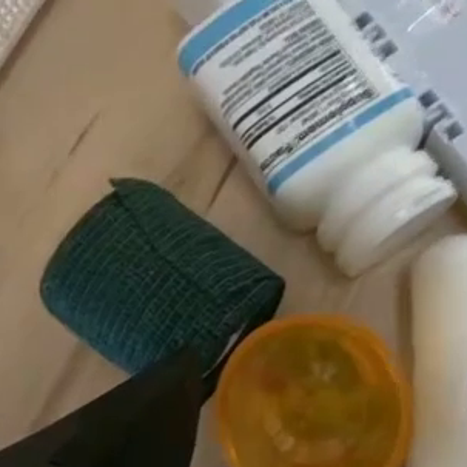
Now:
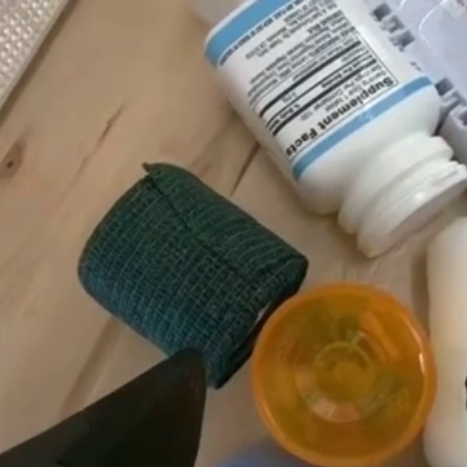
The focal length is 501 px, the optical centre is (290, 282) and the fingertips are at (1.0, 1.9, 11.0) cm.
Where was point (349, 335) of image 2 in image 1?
[321, 370]
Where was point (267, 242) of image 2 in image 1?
[240, 263]
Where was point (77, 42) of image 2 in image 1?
[52, 46]
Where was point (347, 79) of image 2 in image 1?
[325, 90]
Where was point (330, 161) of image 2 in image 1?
[307, 176]
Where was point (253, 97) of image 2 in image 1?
[227, 109]
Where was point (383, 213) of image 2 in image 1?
[363, 231]
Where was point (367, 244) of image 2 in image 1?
[347, 263]
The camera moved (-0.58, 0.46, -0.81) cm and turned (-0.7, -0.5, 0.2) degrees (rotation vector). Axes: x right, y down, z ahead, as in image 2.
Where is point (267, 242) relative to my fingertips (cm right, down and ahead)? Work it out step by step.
In image 1: (240, 263)
Lens distortion: small
With the camera's turn undone = (240, 263) rotated by (0.7, 0.5, -0.2) degrees = (244, 257)
Parallax in x = 244 - 267 = -23 px
Pixels from centre = 244 - 290 = -46 px
Depth = (focal length * move right - pixels from centre * move ahead) / parallax = (501 * (-0.58) - (-46) * (-0.81)) / (-23) = (-290.58 - 37.26) / (-23) = -327.84 / (-23) = 14.3 cm
Right of the camera = (x - centre x) * depth / focal length = (267 - 290) * 14.3 / 501 = -0.7 cm
Down from the camera = (y - centre y) * depth / focal length = (242 - 282) * 14.3 / 501 = -1.1 cm
Offset = (right, down, depth) - fingertips = (-0.7, -1.1, 14.3) - (1.0, 1.9, 11.0) = (-1.7, -3.0, 3.3) cm
Is that point where the fingertips would close? no
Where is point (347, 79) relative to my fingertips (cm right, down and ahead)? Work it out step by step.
In image 1: (325, 90)
Lens distortion: small
With the camera's turn undone = (325, 90) rotated by (0.7, 0.5, -0.2) degrees = (329, 83)
Parallax in x = 329 - 347 = -18 px
Pixels from centre = 329 - 290 = 39 px
Depth = (focal length * move right - pixels from centre * move ahead) / parallax = (501 * (-0.58) - 39 * (-0.81)) / (-18) = (-290.58 - (-31.59)) / (-18) = -258.99 / (-18) = 14.4 cm
Right of the camera = (x - centre x) * depth / focal length = (347 - 290) * 14.4 / 501 = 1.6 cm
Down from the camera = (y - centre y) * depth / focal length = (79 - 282) * 14.4 / 501 = -5.8 cm
Offset = (right, down, depth) - fingertips = (1.6, -5.8, 14.4) - (1.0, 1.9, 11.0) = (0.6, -7.7, 3.4) cm
Is that point where the fingertips would close? no
